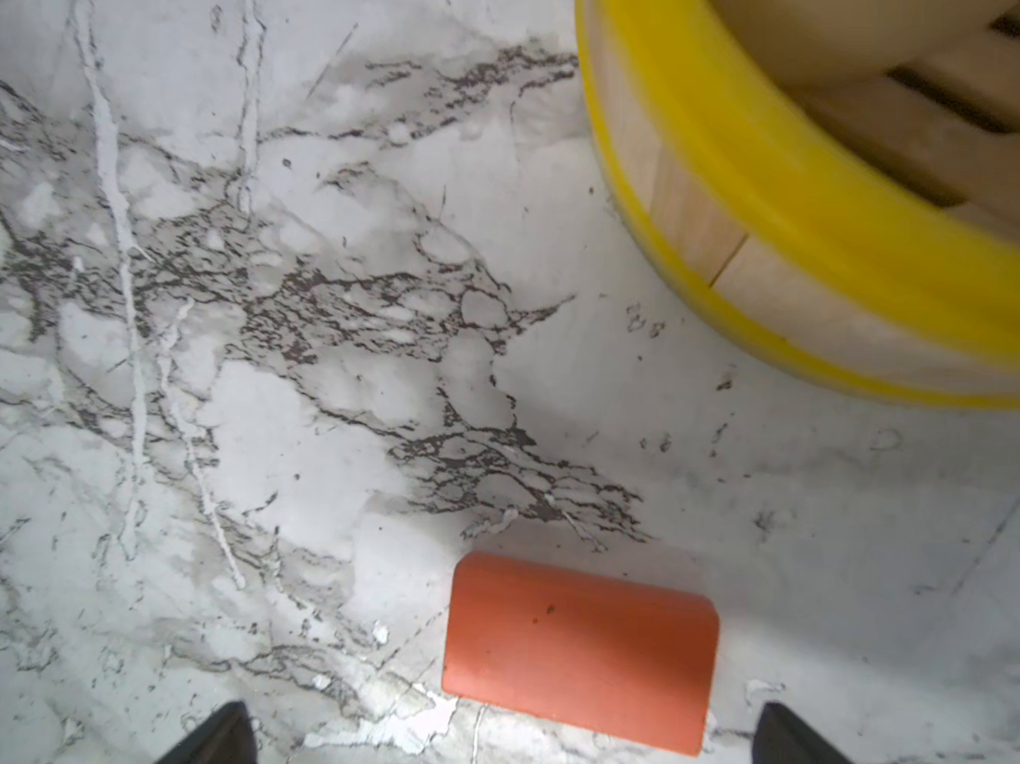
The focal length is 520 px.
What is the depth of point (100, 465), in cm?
15.9
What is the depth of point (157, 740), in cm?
16.0
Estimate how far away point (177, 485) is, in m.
0.153
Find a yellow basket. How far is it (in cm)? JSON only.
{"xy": [873, 295], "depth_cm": 6.3}
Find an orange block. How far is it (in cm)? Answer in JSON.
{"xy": [591, 653], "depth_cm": 11.6}
